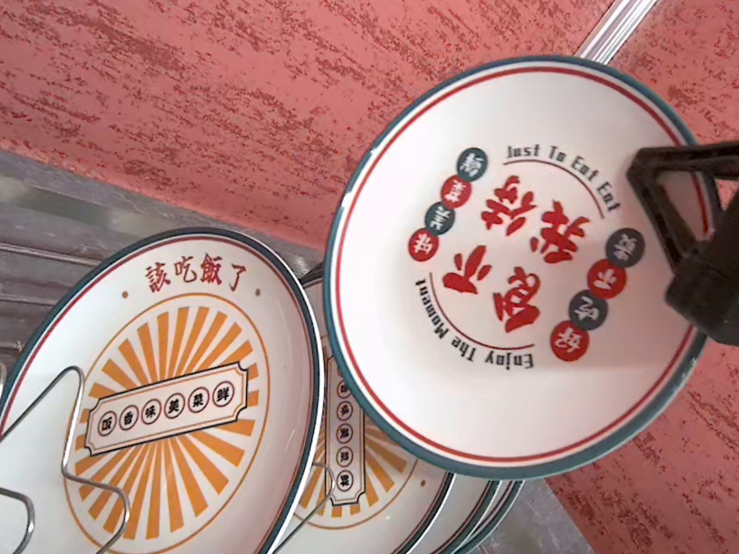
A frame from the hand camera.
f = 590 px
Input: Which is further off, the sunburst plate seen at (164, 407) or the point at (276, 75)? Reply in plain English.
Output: Of the sunburst plate seen at (164, 407) and the point at (276, 75), the more remote from the camera is the point at (276, 75).
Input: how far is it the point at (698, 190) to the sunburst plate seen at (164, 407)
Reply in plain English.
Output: Straight-line distance, the point at (698, 190) to the sunburst plate seen at (164, 407): 10.1 inches.
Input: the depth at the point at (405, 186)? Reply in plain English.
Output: Relative to the camera, the point at (405, 186) sits at a depth of 12.9 inches.
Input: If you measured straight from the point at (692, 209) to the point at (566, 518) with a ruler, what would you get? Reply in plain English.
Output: A straight line from the point at (692, 209) to the point at (566, 518) would be 20.7 inches long.
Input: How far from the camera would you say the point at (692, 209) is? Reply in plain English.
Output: The point at (692, 209) has a depth from the camera of 9.6 inches.
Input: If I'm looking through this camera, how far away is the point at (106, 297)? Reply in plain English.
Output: The point at (106, 297) appears at a camera distance of 12.8 inches.
